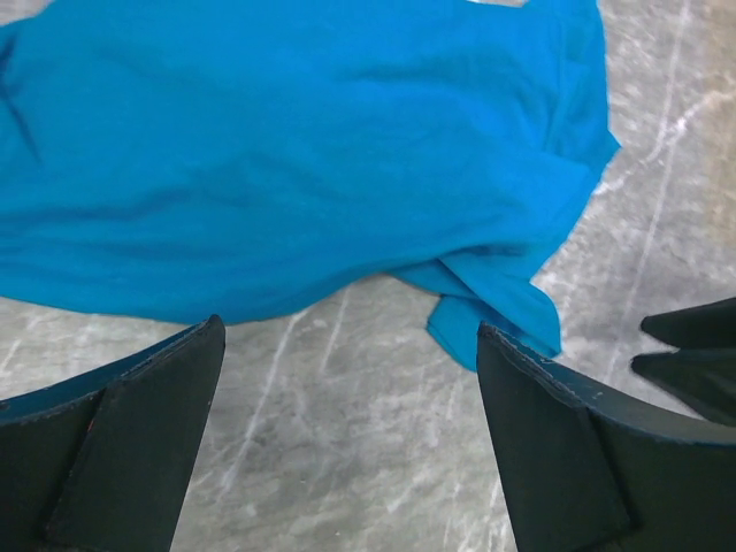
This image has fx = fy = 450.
Depth reading at the fabric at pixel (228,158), in centimeters? No need to be exact. Don't use digits.
=> twenty-five centimetres
How big is the sideways gap from the hand to the fabric, and which way, in centimeters? No need to be exact. Don't use digits.
=> seven centimetres to the left
